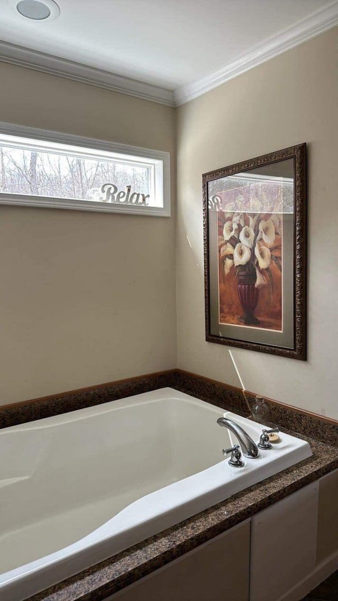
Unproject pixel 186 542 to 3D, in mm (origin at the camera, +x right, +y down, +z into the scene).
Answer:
(57, 779, 1341)

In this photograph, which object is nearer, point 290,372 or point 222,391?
point 290,372

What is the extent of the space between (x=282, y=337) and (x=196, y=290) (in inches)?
30.3

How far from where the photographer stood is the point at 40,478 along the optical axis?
2094 millimetres

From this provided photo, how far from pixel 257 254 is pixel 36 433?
4.95 feet

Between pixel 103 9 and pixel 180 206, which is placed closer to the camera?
pixel 103 9

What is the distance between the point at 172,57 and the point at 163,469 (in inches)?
92.3

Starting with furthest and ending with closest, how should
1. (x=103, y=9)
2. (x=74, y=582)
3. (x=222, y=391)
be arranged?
(x=222, y=391), (x=103, y=9), (x=74, y=582)

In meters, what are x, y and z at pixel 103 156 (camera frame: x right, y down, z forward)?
(-0.41, -0.90, 2.59)

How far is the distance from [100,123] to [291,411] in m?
1.98

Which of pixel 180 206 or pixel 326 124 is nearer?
pixel 326 124

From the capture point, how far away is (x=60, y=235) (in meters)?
2.38

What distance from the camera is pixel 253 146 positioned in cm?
230

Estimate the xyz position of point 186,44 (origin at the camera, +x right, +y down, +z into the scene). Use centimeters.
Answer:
(9, -133, 216)

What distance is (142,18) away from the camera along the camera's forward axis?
1917mm

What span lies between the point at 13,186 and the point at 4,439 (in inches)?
52.2

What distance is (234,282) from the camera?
8.05 ft

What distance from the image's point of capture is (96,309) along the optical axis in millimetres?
2555

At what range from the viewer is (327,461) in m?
1.84

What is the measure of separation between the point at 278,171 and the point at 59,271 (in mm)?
1314

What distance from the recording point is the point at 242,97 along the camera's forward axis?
2.34 m

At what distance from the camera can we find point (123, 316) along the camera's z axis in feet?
8.79

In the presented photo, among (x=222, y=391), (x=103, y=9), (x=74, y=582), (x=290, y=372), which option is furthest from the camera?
(x=222, y=391)
